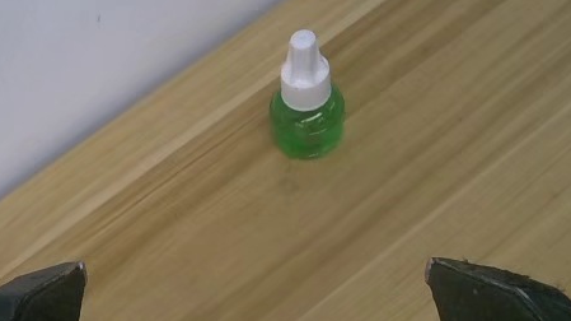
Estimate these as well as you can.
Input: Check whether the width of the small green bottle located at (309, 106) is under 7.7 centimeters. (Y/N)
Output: Y
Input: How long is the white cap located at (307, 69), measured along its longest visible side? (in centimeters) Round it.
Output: 4 centimeters
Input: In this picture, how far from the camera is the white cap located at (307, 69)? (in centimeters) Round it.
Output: 26 centimeters
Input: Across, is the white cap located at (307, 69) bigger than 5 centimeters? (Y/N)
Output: N
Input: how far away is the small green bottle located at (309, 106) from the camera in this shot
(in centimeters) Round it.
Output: 28 centimeters
